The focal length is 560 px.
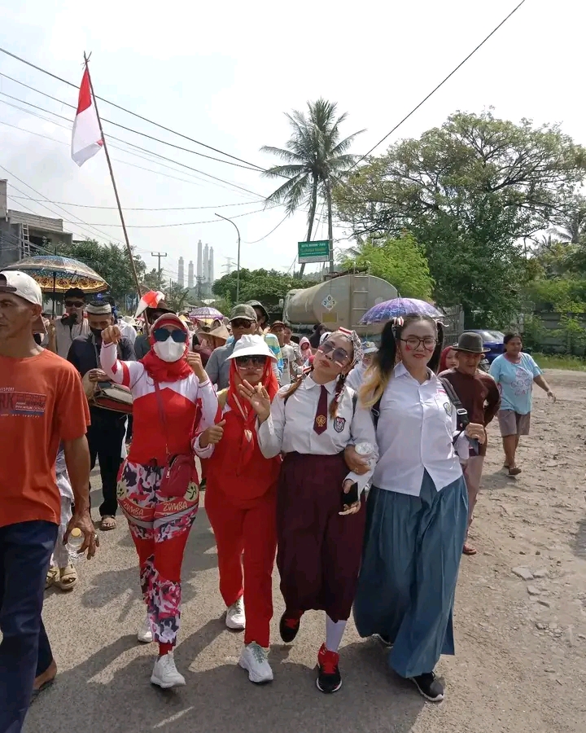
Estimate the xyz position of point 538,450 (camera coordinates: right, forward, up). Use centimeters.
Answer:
(348, 800, -119)

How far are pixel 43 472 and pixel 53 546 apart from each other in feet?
1.04

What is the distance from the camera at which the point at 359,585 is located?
116 inches

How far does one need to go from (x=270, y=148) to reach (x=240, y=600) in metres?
29.2

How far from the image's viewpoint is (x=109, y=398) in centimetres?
341

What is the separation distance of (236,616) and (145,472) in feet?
3.62

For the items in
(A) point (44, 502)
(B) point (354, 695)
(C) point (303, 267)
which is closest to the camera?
(A) point (44, 502)

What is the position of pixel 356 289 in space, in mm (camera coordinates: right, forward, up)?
(1407, 12422, 1693)

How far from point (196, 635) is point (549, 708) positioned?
6.04 feet

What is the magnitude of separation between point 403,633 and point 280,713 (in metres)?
0.70

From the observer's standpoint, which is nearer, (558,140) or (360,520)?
(360,520)

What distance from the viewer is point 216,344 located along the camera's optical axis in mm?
5695

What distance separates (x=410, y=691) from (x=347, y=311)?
10.3 m

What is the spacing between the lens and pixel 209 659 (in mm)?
2959

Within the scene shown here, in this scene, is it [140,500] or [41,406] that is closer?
[41,406]

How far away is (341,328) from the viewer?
115 inches

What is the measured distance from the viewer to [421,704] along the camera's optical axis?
8.73 ft

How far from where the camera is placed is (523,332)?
26.3 metres

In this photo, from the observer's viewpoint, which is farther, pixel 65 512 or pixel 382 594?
pixel 65 512

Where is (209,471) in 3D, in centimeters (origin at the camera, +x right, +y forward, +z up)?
(-45, 303, -56)

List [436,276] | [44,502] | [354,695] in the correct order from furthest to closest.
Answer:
[436,276] → [354,695] → [44,502]

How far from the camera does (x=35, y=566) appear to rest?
2.19 metres

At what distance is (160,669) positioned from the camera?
266 cm
